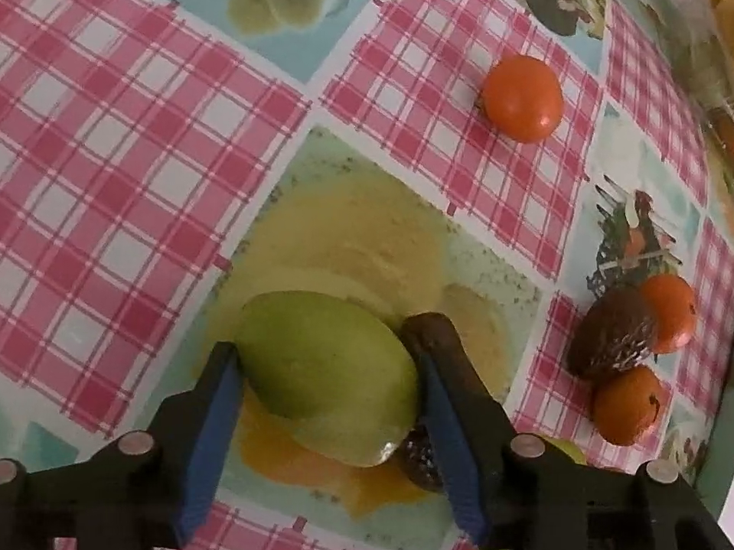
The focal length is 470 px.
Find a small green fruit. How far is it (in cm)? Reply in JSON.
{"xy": [330, 372], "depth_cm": 10.3}
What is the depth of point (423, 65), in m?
0.176
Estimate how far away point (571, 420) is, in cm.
16.8
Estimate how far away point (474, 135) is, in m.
0.178
